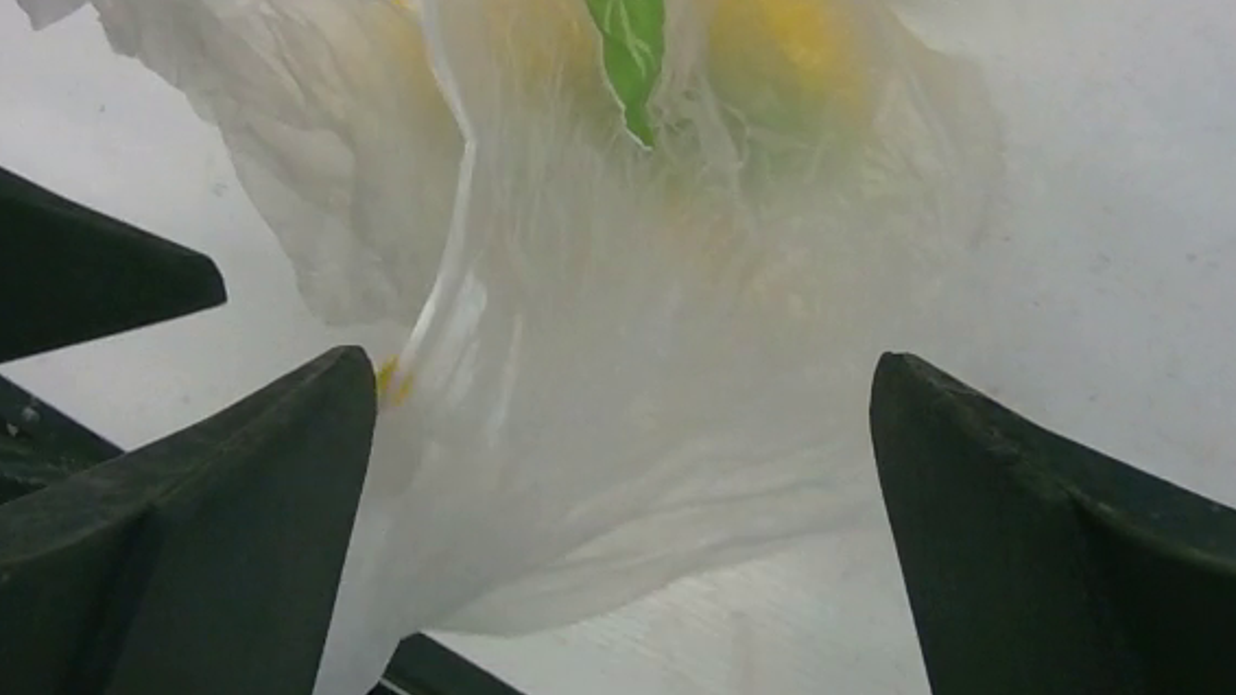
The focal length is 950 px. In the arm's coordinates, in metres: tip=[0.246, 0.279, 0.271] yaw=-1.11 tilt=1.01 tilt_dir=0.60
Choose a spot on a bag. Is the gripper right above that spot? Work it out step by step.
Bag: pixel (654, 226)
Spot straight below the gripper: (762, 365)
Offset right in the image ≈ -0.042 m
Offset up in the image ≈ 0.059 m
Image right, in the arm's axes = (cos(yaw), sin(yaw)) = (cos(-1.11), sin(-1.11)) = (0.445, -0.896)
Image up, in the arm's axes = (-sin(yaw), cos(yaw)) = (0.896, 0.445)
Move = offset right × image right + offset up × image up = -0.042 × (0.445, -0.896) + 0.059 × (0.896, 0.445) = (0.034, 0.064) m
New position = tip + move = (0.246, 0.279) + (0.034, 0.064) = (0.280, 0.343) m
Distance to move = √(0.034² + 0.064²) = 0.072 m
Lined up (within 0.02 m)? 0.072 ≥ 0.02, so no
